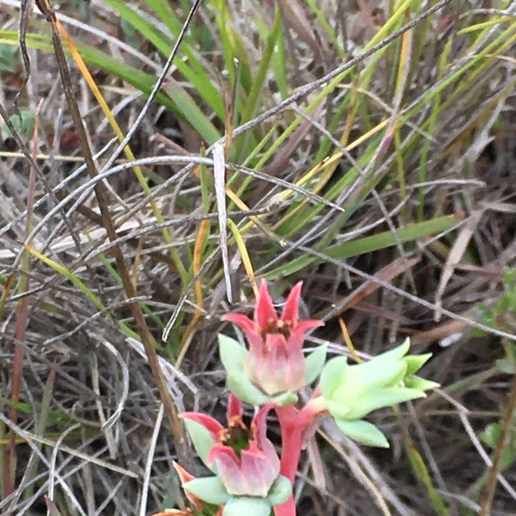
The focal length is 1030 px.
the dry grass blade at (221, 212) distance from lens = 5.4 in.
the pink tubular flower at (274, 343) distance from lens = 4.5 in.
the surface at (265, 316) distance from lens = 4.6 in.
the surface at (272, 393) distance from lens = 4.5 in.
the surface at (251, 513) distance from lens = 4.4 in.
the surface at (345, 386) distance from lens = 4.5 in.
